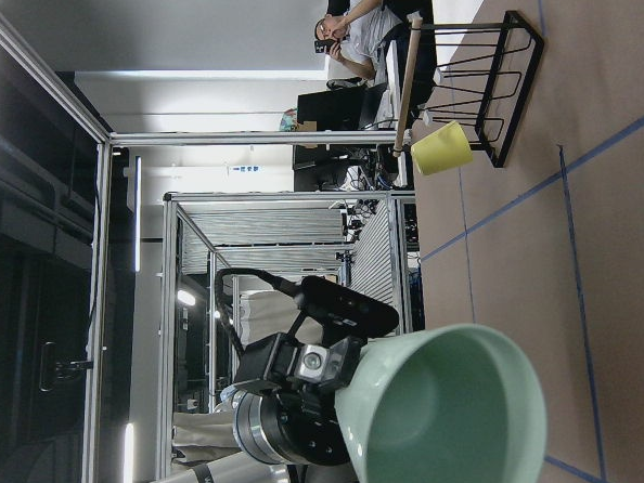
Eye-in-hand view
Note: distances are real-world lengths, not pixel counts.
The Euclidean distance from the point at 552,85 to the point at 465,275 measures 0.484 meters.
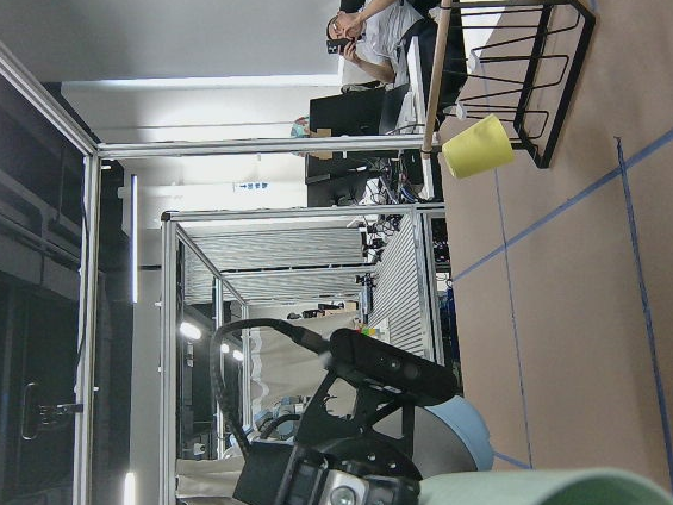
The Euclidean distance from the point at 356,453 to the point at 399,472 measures 0.031 meters.
